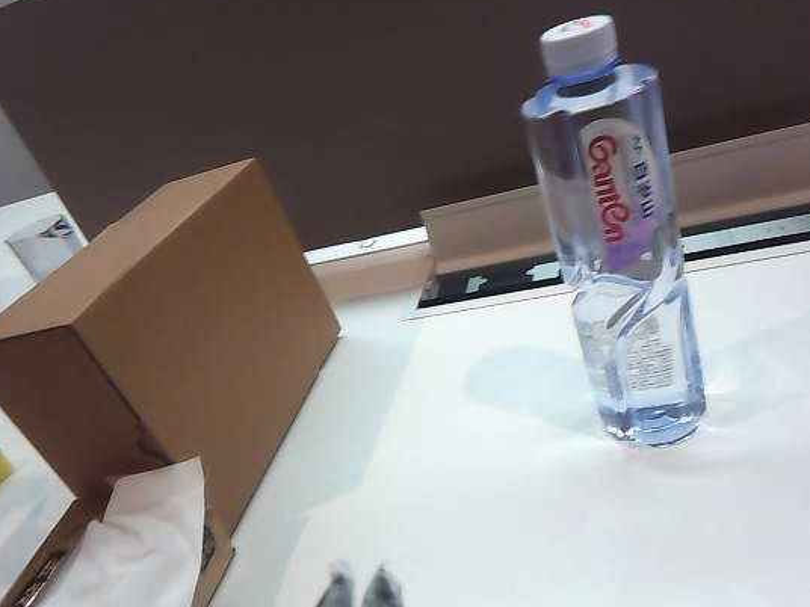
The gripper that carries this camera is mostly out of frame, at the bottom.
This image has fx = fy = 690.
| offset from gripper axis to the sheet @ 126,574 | left: 0.152m; down: 0.219m |
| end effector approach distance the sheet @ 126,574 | 0.169m |
